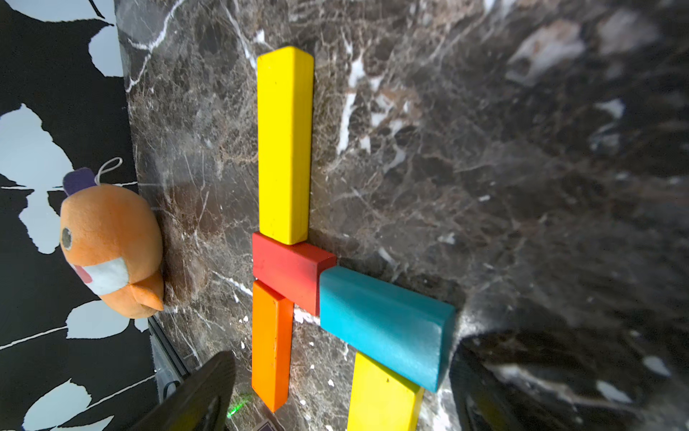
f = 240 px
Tell me the distance from the viewpoint to the tabletop at pixel 484,186. Report lengths in centimeters. Tell me briefly. Answer: Approximately 8.3 cm.
Camera-to-spot at pixel 585,96 range in centimeters? Tell me briefly. Answer: Somewhere near 6.5 cm.
What's the spatial distance between the spot at pixel 135,202 and the tabletop at pixel 484,186 in centimeters? Tell me briefly. Answer: roughly 37.6 cm
Give the range difference of the spot at pixel 135,202 relative to the spot at pixel 517,395. Report lengths in centimeters. Tell me briefly. Answer: 21.6 cm, approximately.
How far off is the spot at pixel 416,147 from whoever took this picture in centimeters? Tell me briefly. Answer: Estimated at 9.6 cm.
